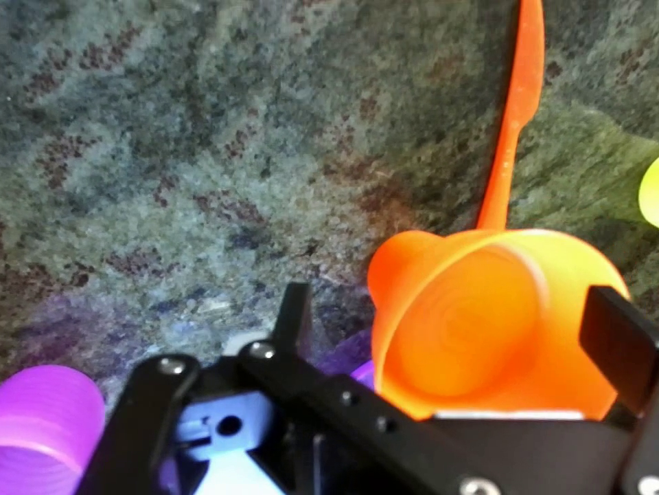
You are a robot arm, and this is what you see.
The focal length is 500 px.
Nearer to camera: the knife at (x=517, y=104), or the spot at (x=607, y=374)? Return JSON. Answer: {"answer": "spot at (x=607, y=374)"}
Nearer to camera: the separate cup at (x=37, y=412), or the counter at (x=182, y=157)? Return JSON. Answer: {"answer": "separate cup"}
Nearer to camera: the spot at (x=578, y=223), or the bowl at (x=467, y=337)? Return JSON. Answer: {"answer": "bowl at (x=467, y=337)"}
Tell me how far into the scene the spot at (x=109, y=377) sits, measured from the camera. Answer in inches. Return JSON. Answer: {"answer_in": 12.1}
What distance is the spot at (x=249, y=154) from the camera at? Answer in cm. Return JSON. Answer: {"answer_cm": 28.6}
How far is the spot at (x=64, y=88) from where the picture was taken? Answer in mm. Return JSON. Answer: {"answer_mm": 256}
